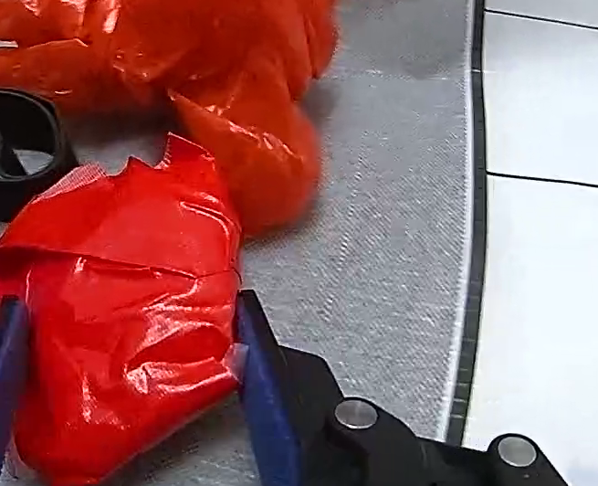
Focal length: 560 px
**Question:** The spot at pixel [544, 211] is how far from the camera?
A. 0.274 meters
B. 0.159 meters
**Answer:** B

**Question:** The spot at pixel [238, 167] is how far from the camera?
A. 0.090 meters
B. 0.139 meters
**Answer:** B

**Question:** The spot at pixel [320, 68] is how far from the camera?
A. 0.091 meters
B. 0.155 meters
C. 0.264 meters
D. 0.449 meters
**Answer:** B

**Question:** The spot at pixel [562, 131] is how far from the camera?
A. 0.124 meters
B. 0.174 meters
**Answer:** B

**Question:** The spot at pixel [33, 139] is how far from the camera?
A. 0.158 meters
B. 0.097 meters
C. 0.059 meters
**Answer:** A

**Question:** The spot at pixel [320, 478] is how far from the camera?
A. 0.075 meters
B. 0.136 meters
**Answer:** A

